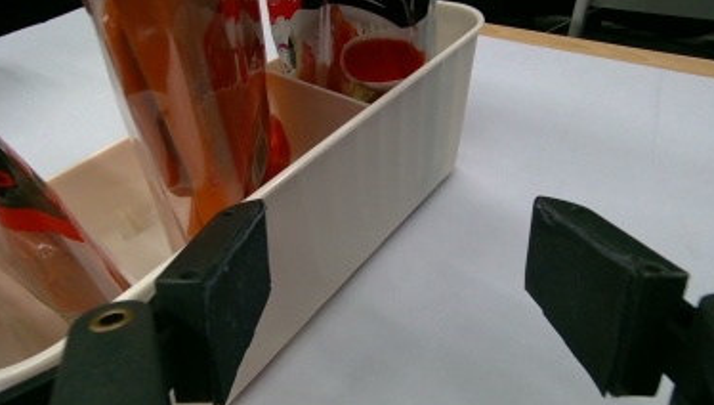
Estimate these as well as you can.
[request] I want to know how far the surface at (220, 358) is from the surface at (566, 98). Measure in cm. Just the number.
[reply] 31.2
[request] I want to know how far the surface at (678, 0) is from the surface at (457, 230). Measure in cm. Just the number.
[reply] 163.5
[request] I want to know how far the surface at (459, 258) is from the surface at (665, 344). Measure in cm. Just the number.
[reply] 14.4
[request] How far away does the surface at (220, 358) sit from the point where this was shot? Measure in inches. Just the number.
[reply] 2.8
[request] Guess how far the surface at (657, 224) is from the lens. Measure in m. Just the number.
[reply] 0.214
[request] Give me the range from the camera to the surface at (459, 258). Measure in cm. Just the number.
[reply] 21.0
